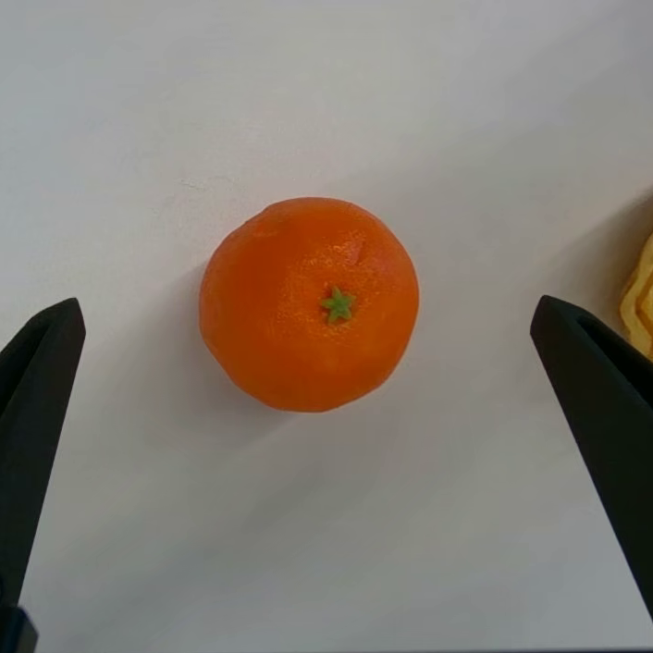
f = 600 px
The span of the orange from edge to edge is 7.3 centimeters.
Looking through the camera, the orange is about 18.3 centimeters away.
